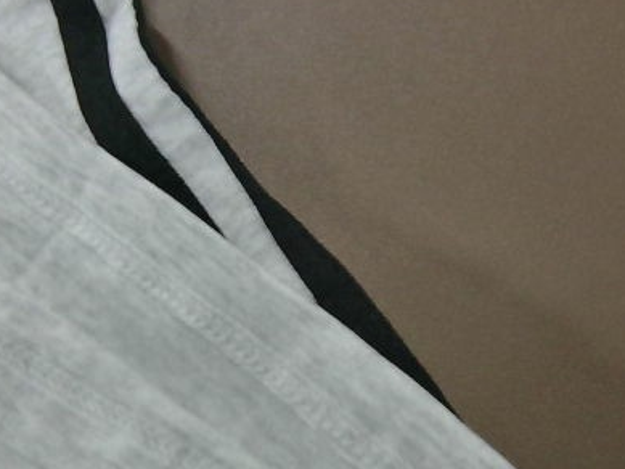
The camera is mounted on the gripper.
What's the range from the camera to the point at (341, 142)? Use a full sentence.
Seen from the camera, the point at (341, 142) lies at a depth of 177 millimetres.
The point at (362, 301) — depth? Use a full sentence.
Relative to the camera, the point at (362, 301) sits at a depth of 170 millimetres.
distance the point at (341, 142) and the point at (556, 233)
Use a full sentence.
The direct distance between the point at (341, 142) and the point at (556, 233) works out to 54 millimetres.
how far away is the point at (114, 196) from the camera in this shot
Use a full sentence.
The camera is separated from the point at (114, 196) by 181 millimetres.
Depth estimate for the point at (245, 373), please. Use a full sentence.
Looking through the camera, the point at (245, 373) is about 170 millimetres away.
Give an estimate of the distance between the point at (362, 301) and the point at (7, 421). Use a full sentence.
The point at (362, 301) and the point at (7, 421) sit about 89 millimetres from each other.
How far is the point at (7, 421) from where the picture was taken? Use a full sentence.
The z-distance from the camera to the point at (7, 421) is 173 millimetres.
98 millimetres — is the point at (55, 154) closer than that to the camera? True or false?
False.
